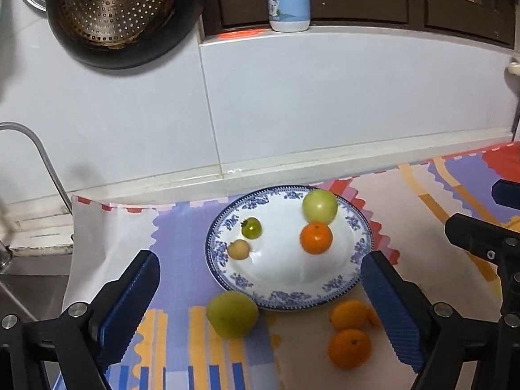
If the large orange at <316, 237> tows the yellow-green fruit at <232, 313> behind it, which way is the pair heading in the image, left or right? right
Which way would a fan aimed from the large orange at <316, 237> at the yellow-green fruit at <232, 313> push the air, right or left as seen by the camera? left
